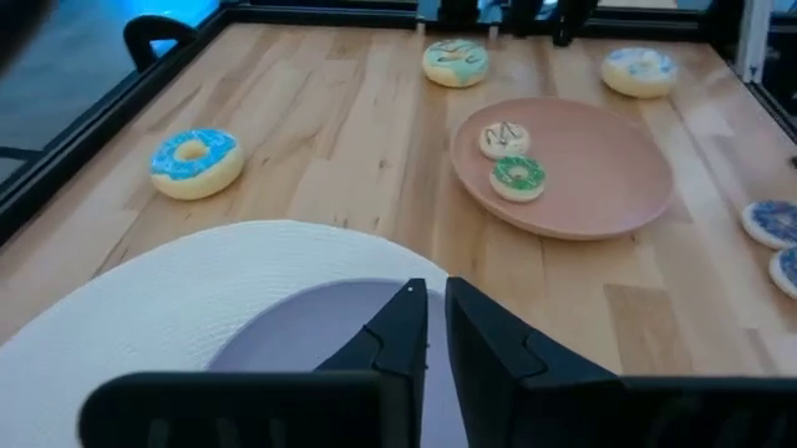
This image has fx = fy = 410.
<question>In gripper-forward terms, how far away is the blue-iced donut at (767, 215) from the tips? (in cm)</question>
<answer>About 22 centimetres.</answer>
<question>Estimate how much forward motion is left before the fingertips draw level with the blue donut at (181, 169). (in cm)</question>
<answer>The blue donut at (181, 169): 25 centimetres.</answer>
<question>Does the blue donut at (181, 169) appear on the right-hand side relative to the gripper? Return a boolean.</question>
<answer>false</answer>
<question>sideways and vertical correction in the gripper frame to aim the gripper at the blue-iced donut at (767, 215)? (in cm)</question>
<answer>Move the gripper 29 centimetres right and 5 centimetres down.</answer>
